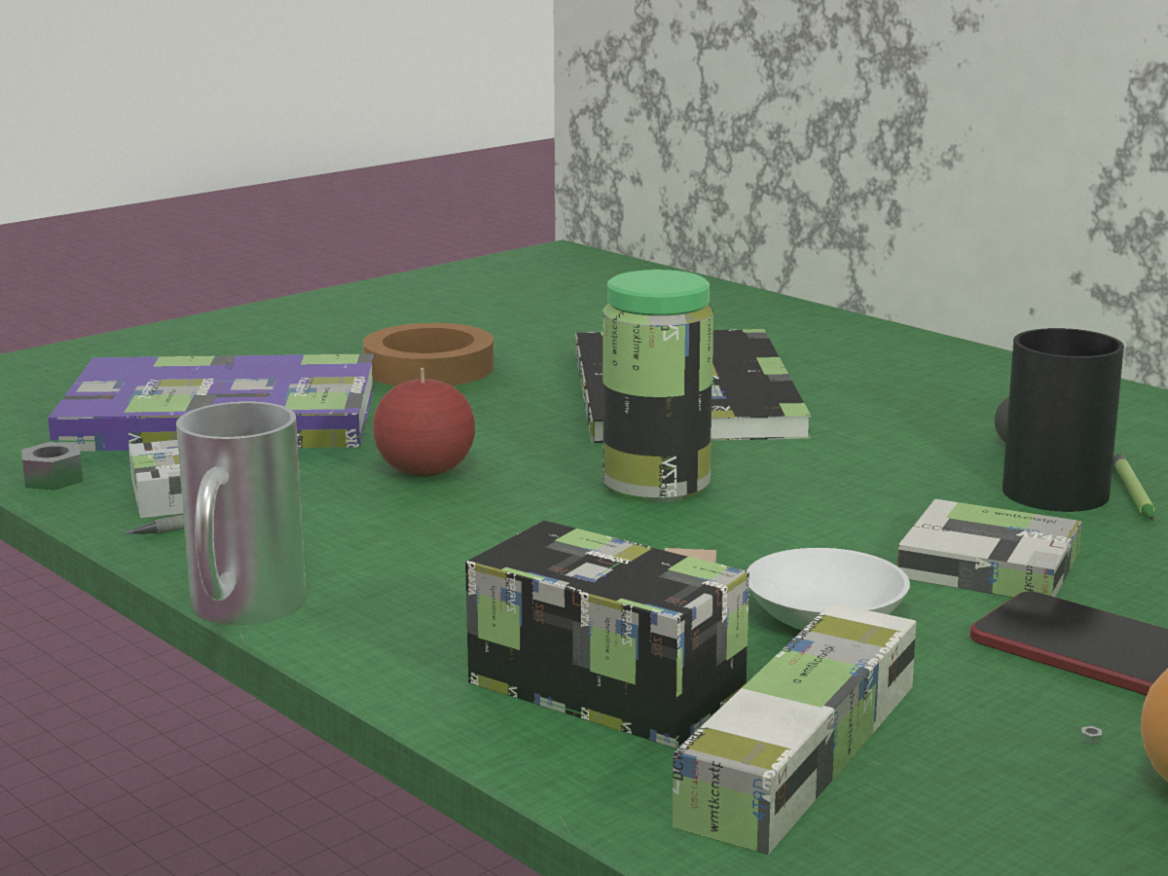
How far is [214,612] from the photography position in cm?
105.6

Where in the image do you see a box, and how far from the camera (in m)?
(792, 728), 0.852 m

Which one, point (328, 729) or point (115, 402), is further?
point (115, 402)

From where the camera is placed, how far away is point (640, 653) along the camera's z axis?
0.911 metres

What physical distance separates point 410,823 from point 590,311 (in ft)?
2.917

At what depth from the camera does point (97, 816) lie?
2.337 m

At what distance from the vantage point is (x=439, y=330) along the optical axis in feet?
5.121

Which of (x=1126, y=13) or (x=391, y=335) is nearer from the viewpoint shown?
(x=1126, y=13)

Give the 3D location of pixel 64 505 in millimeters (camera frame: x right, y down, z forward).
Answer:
(-347, 45, 1236)

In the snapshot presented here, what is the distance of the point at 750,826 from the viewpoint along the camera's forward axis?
2.699ft

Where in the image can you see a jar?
(657, 385)

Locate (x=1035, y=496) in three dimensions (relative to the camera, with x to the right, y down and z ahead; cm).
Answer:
(29.8, 3.9, 122.3)

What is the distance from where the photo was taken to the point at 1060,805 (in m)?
0.863

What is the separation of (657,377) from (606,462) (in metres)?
0.078

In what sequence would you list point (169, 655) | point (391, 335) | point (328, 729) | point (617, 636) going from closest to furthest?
point (617, 636) → point (328, 729) → point (391, 335) → point (169, 655)

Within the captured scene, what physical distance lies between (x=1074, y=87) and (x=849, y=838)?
831 millimetres

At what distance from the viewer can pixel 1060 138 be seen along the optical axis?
4.898ft

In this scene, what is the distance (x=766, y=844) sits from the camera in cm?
82.1

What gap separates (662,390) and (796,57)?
23.15 inches
